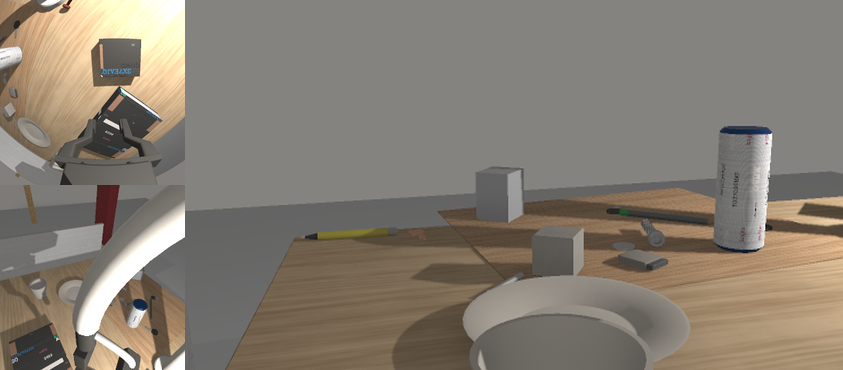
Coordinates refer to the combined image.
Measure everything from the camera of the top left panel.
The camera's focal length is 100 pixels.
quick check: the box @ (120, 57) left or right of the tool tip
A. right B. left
A. right

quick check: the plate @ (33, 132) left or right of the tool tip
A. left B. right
A. left

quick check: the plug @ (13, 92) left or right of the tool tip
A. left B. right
A. left

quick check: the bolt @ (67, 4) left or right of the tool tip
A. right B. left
B. left

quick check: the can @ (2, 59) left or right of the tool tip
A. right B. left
B. left

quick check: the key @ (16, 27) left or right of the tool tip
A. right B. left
B. left

